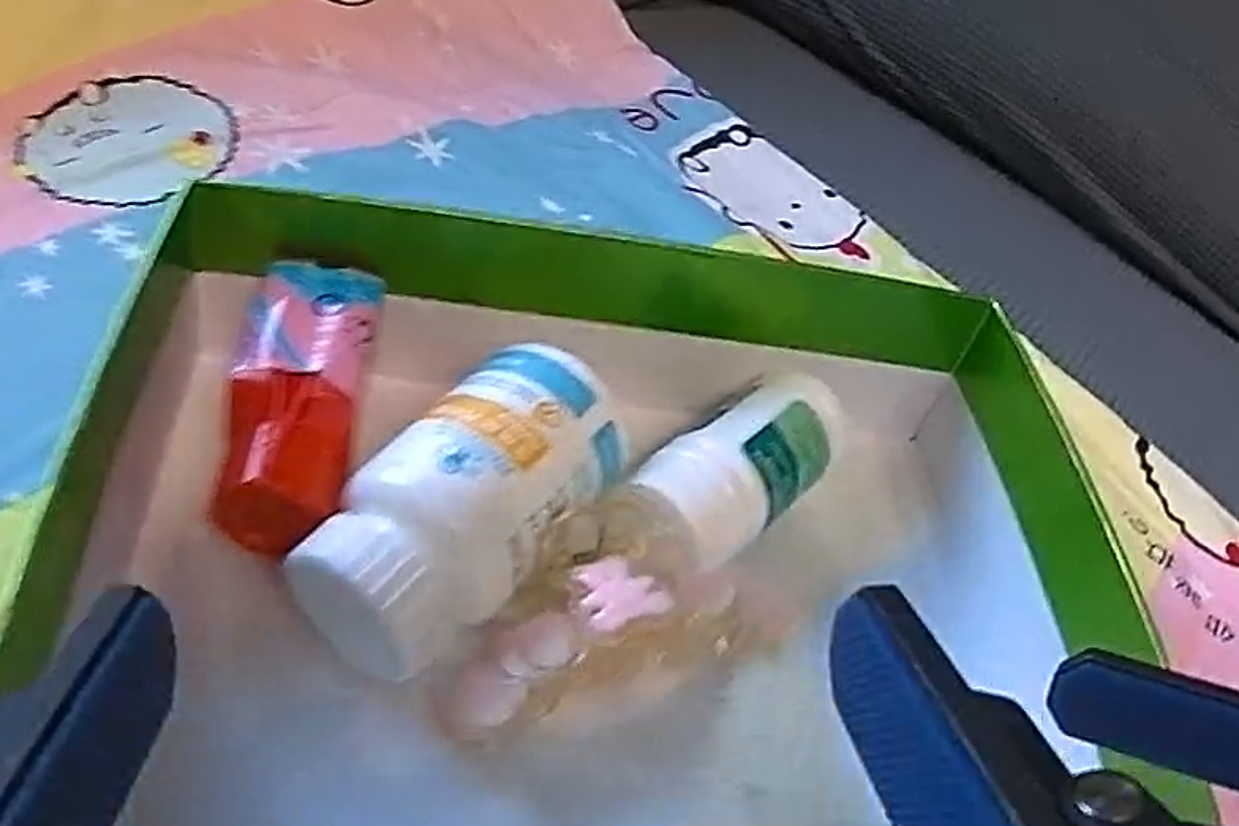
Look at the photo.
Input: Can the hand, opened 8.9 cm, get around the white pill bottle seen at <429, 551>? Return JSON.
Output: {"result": true}
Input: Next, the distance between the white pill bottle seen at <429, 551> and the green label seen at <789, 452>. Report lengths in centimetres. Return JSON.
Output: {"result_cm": 12.1}
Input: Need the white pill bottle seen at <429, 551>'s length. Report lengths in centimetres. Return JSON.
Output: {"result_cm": 10.3}
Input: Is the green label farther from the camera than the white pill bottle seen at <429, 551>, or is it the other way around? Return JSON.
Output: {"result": "green label"}
